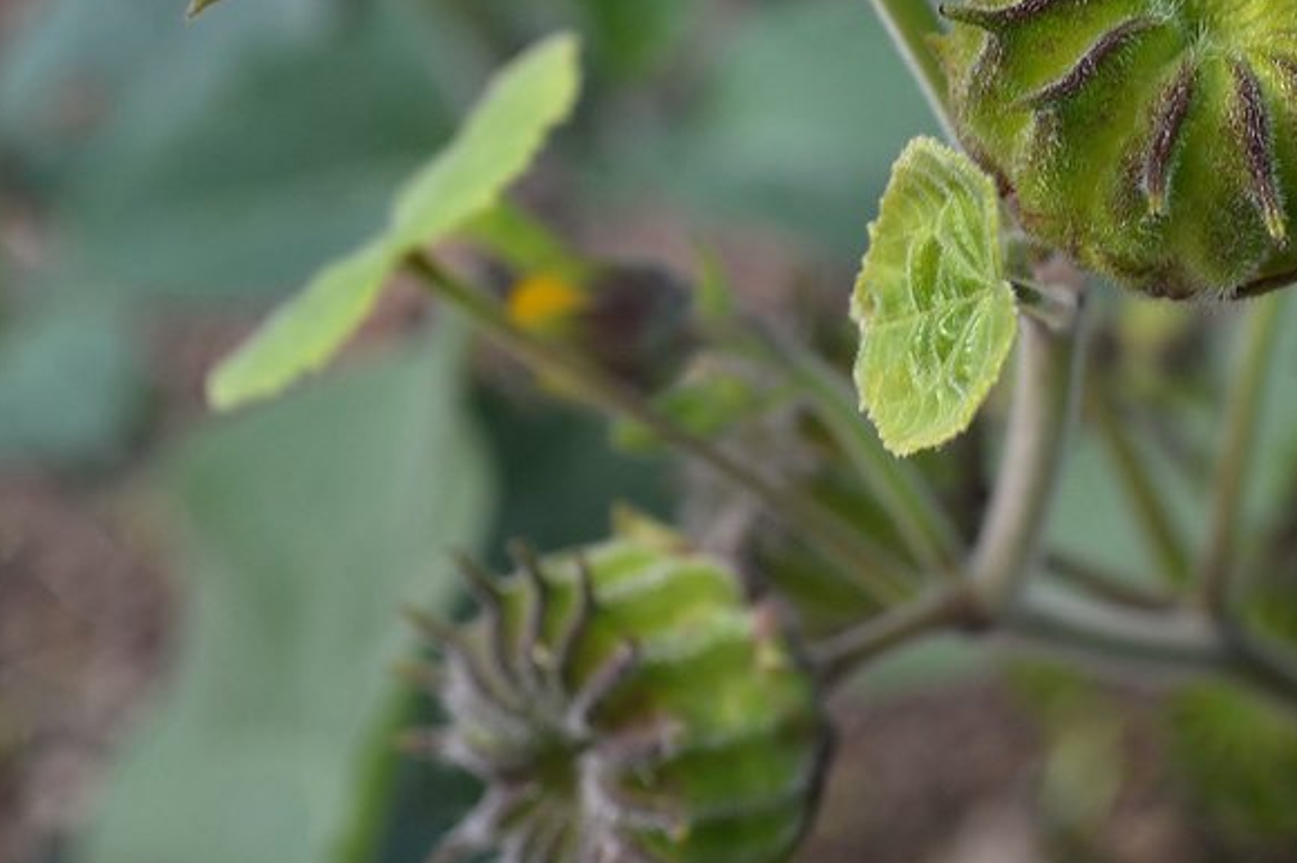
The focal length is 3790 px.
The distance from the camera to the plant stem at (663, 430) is 15.0 centimetres.
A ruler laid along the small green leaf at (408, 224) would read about 2.0 centimetres.
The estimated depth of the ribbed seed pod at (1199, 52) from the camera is 12.8 centimetres.
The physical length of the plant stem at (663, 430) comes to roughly 2.5 centimetres.
